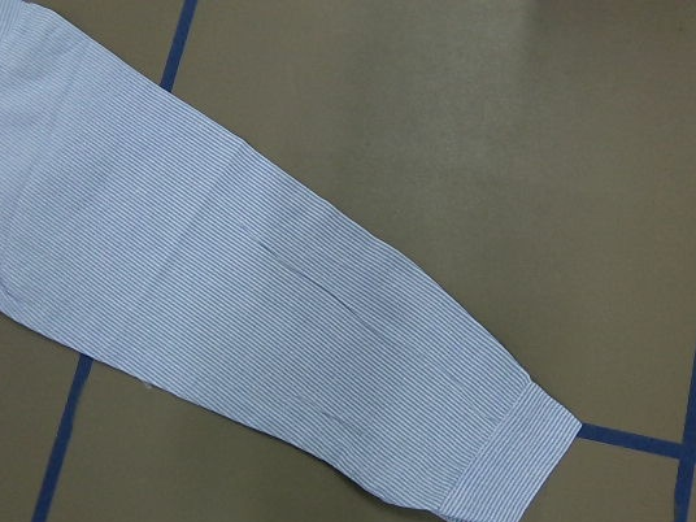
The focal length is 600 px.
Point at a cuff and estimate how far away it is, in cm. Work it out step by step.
Pixel: (508, 470)
Edge pixels: (484, 447), (539, 487)
Apparent span = sqrt((539 - 484)**2 + (487 - 447)**2) = 68 px
True span ~ 4.2 cm
Depth = focal length * true span / apparent span = 600 * 4.2 / 68 = 37.1 cm
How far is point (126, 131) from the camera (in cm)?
43.5
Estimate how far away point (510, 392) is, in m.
0.392
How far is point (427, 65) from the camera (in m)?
0.431
